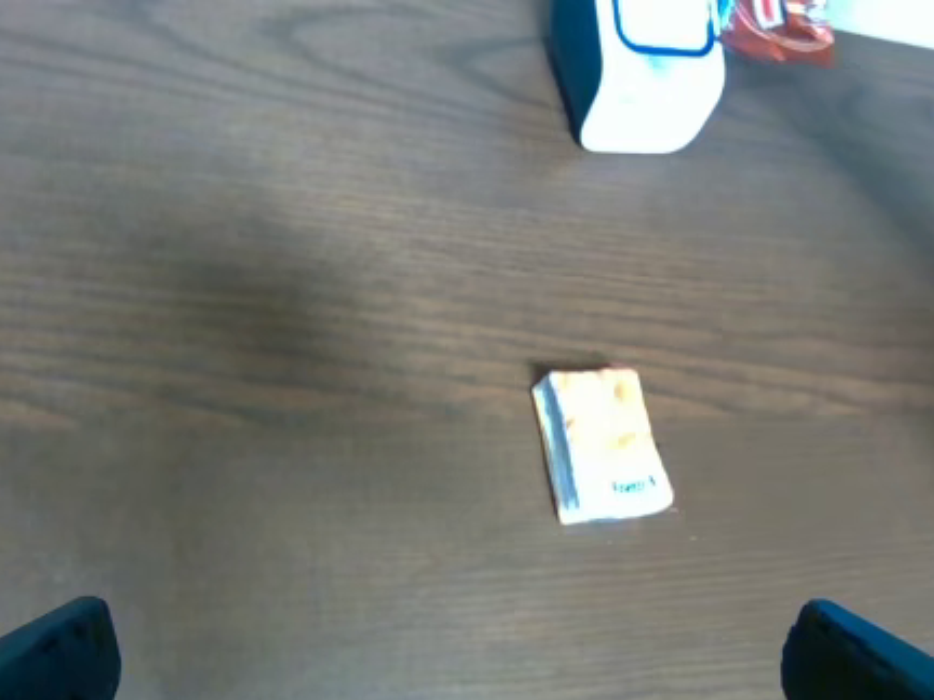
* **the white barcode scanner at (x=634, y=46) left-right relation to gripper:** Right
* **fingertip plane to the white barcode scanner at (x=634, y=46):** 38.2 cm
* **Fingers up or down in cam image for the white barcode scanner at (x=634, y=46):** Up
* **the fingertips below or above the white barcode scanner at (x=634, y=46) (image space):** Below
